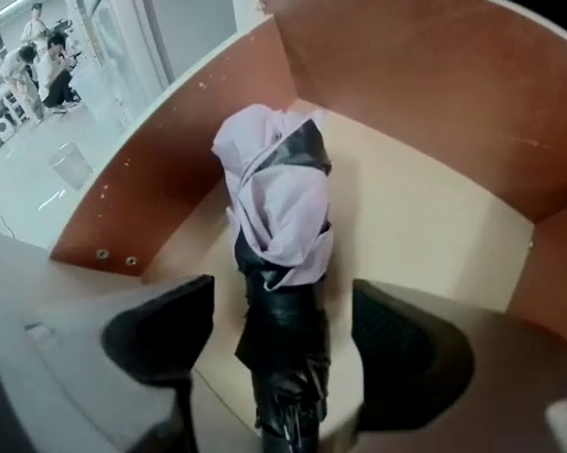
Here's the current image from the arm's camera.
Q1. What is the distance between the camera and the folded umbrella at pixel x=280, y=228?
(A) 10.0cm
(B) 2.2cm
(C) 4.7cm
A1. A

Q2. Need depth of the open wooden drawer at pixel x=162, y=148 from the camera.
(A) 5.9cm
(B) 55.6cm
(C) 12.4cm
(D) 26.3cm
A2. C

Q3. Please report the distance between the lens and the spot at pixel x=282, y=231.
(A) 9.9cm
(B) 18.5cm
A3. A

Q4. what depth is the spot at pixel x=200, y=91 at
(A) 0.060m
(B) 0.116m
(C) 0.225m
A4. B

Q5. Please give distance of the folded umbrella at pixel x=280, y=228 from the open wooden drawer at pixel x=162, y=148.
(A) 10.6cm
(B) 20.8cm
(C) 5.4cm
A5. A

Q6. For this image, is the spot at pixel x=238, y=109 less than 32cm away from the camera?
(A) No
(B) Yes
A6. B

